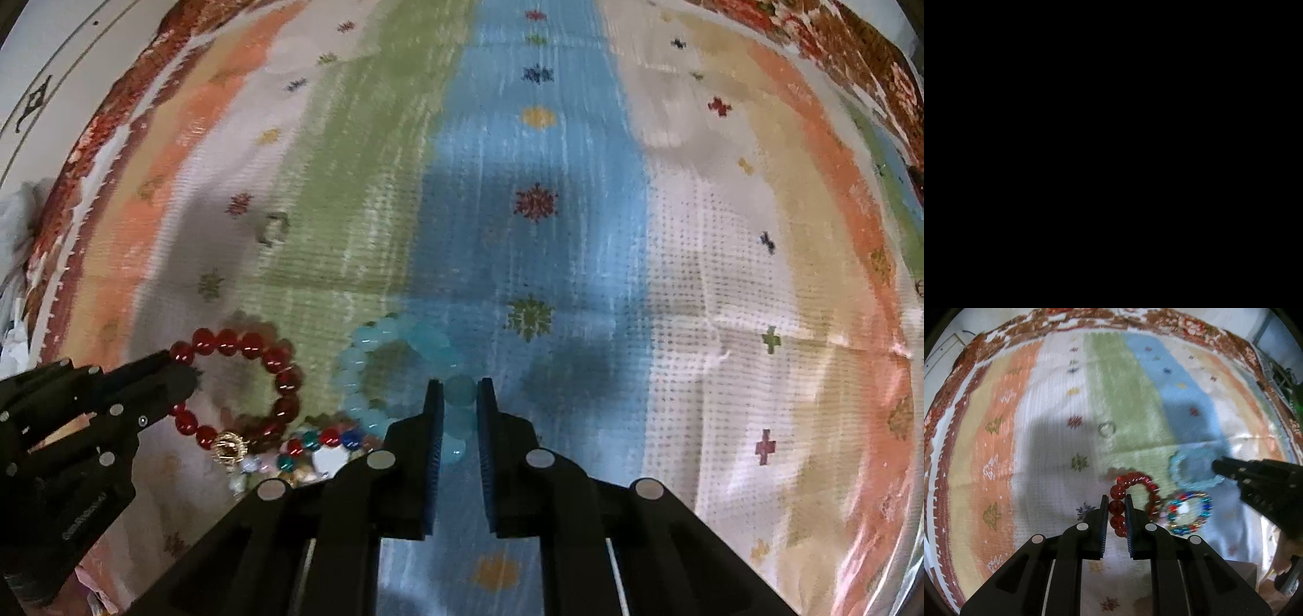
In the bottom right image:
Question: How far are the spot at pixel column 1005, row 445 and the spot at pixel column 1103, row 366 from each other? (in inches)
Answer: about 8.7in

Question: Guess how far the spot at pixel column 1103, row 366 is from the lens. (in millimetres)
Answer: about 233mm

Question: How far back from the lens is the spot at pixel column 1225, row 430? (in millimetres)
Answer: about 213mm

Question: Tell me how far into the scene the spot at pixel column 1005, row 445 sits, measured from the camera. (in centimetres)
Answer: about 16.1cm

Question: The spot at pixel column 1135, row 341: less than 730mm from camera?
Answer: yes

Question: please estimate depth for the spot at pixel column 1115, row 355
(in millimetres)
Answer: about 253mm

